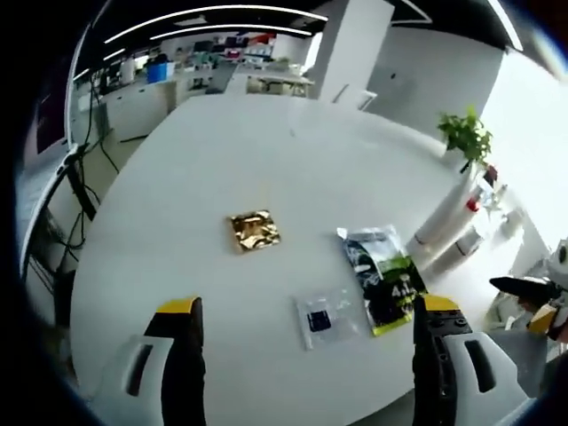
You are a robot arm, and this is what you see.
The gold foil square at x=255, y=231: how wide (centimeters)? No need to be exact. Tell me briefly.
The estimated width of the gold foil square at x=255, y=231 is 6 centimeters.

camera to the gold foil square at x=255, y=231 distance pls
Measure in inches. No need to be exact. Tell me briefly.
The camera is separated from the gold foil square at x=255, y=231 by 10 inches.

